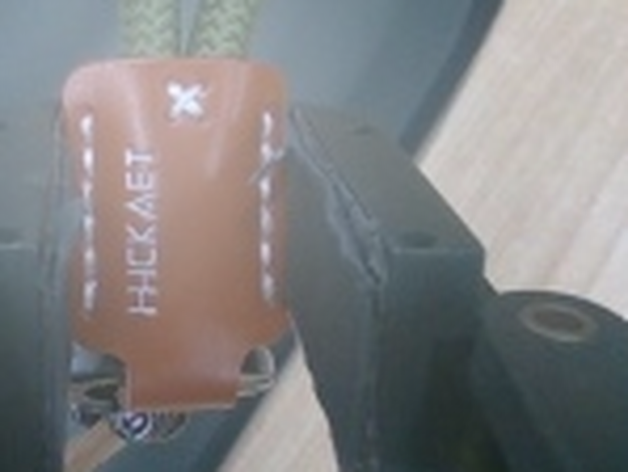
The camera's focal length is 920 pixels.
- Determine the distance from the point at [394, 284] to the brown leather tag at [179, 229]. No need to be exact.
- 1 inch
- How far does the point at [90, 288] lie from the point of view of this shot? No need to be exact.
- 4 inches
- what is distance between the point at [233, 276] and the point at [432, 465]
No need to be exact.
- 1 inch
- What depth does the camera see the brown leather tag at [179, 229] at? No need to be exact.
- 4 inches
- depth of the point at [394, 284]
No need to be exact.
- 3 inches
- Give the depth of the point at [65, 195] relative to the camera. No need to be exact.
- 4 inches
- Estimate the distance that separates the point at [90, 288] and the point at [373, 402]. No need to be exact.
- 1 inch
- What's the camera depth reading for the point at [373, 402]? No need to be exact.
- 3 inches
